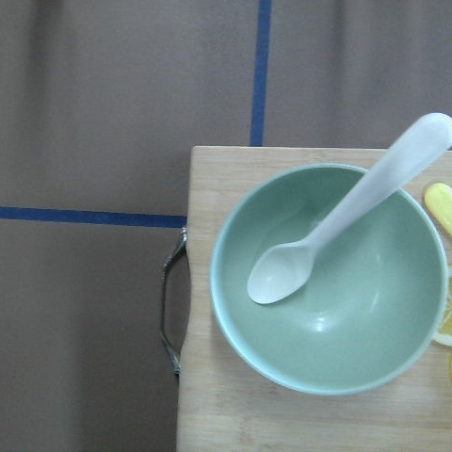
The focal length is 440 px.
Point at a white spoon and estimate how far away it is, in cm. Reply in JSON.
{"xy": [282, 270], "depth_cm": 29.6}
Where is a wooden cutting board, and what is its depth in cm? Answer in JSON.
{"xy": [232, 410], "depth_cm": 33.0}
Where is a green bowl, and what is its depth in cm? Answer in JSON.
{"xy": [345, 334], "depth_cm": 29.3}
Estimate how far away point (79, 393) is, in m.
0.354
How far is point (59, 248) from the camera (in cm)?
35.7
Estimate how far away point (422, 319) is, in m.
0.257
